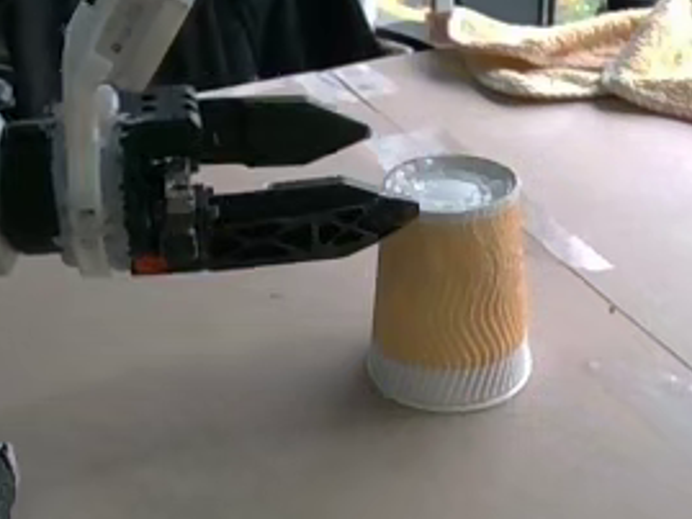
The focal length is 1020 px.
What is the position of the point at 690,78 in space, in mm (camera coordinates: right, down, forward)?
(220, -114, 669)

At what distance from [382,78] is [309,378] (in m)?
0.378

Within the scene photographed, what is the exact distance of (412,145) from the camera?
64.6cm

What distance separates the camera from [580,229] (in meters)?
0.535

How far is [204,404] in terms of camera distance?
418 mm

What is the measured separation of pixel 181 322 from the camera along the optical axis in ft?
1.553

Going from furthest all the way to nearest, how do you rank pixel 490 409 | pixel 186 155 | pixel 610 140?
pixel 610 140 > pixel 490 409 > pixel 186 155

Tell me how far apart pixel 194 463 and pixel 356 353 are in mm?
95

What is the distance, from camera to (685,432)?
0.390m

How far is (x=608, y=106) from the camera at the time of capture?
0.686 meters

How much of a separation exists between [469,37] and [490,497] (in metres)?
0.464

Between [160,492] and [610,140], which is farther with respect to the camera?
[610,140]

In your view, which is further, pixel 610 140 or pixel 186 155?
pixel 610 140

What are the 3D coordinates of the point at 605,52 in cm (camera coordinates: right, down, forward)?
(18.6, -14.6, 75.0)

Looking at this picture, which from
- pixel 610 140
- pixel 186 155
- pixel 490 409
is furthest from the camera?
pixel 610 140

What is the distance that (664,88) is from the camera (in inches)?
26.41

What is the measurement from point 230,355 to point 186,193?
12.3cm

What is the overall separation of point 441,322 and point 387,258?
0.109 ft

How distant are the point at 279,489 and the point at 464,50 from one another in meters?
0.469

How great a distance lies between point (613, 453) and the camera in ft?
1.250

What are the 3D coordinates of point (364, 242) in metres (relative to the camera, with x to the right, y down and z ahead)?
(0.006, -0.005, 0.366)

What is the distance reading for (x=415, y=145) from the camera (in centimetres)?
64.6
